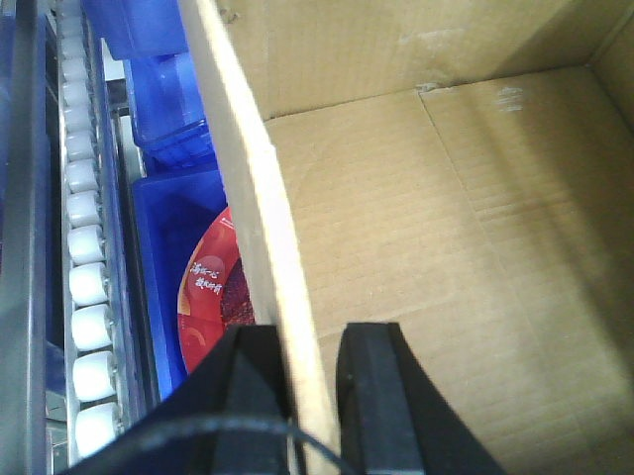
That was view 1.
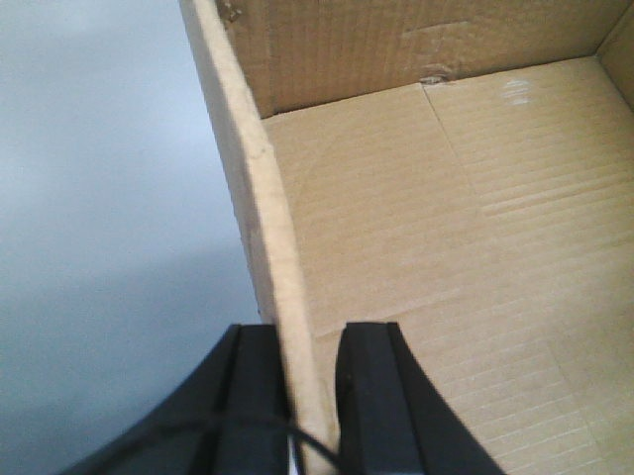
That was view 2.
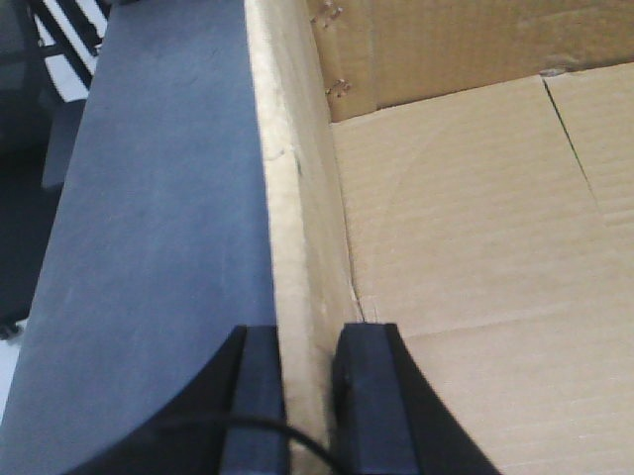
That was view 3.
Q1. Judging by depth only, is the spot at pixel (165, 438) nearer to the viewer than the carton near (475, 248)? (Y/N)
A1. Y

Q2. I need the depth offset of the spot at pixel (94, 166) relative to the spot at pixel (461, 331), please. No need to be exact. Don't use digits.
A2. Forty-one centimetres

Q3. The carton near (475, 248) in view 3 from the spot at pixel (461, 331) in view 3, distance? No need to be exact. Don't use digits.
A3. Five centimetres

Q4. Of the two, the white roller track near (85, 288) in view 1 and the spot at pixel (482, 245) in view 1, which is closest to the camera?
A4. The spot at pixel (482, 245) in view 1

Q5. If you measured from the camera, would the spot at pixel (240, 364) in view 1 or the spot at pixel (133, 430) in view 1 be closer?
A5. The spot at pixel (133, 430) in view 1

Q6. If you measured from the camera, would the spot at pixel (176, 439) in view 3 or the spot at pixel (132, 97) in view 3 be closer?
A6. The spot at pixel (176, 439) in view 3

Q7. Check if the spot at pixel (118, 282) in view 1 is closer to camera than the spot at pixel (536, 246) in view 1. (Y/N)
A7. N

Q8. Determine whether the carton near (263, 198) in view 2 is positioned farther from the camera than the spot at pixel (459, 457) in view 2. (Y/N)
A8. Y

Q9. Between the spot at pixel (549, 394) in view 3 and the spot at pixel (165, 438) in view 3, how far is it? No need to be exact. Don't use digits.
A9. Twenty-three centimetres

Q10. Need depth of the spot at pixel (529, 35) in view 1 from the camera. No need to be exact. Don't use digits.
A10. Thirty-six centimetres

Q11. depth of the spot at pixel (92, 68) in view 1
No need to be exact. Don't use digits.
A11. Fifty-six centimetres

